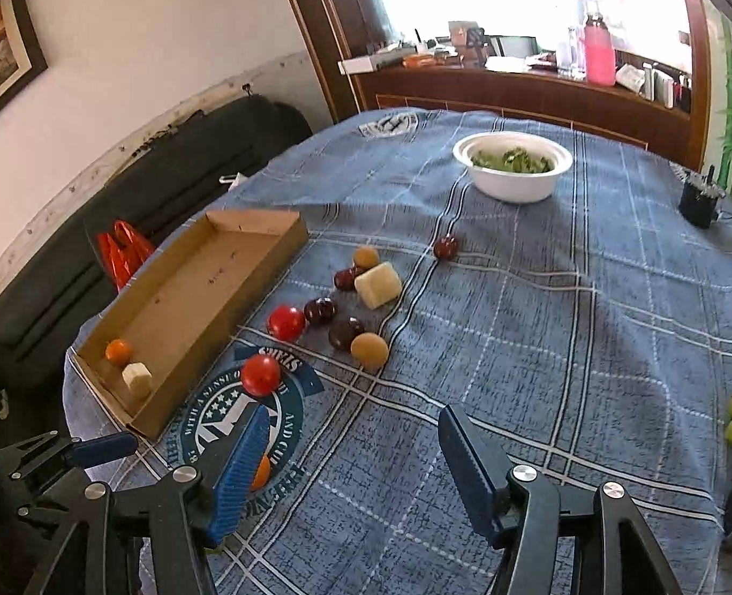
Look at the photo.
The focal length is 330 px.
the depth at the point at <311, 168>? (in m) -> 0.566 meters.
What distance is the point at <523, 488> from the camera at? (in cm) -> 6.4 centimeters.
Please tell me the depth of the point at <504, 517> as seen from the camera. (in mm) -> 60 millimeters.
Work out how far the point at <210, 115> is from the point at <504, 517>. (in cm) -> 156.6 centimeters.
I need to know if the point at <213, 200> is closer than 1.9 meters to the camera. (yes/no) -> Yes.
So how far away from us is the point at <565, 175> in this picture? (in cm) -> 38.9 centimeters.
